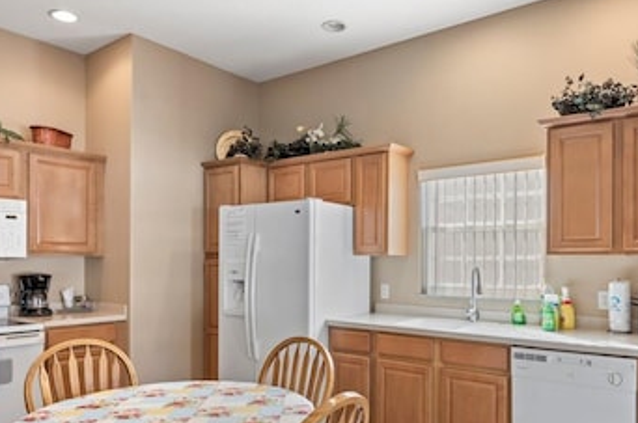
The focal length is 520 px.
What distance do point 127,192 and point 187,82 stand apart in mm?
1107

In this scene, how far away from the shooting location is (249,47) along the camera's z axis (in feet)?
14.5

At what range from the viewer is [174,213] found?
14.5 feet

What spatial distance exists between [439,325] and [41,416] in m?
2.33

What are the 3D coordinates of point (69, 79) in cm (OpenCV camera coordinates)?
(-204, -107, 457)

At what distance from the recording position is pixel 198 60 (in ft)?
15.4

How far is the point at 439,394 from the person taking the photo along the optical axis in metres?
3.11

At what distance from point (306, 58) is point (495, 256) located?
235 centimetres

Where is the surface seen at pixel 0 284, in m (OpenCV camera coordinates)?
(-2.34, 0.56, 3.99)

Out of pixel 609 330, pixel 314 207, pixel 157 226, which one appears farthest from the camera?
pixel 157 226

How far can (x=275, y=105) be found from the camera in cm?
509

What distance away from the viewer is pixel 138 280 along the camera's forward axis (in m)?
4.10

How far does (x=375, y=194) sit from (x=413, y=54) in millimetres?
1168

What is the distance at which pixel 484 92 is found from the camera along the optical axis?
3731mm

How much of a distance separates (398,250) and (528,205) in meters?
1.00

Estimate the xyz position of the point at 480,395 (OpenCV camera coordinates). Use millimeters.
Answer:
(958, 1094, 2933)

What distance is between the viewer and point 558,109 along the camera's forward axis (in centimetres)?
310

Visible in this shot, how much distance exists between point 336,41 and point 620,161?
2.35 m

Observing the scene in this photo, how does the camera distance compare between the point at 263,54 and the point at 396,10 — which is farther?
the point at 263,54

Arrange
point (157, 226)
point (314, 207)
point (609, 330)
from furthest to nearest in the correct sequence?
point (157, 226) → point (314, 207) → point (609, 330)

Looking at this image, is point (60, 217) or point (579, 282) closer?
point (579, 282)

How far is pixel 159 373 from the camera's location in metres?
4.13
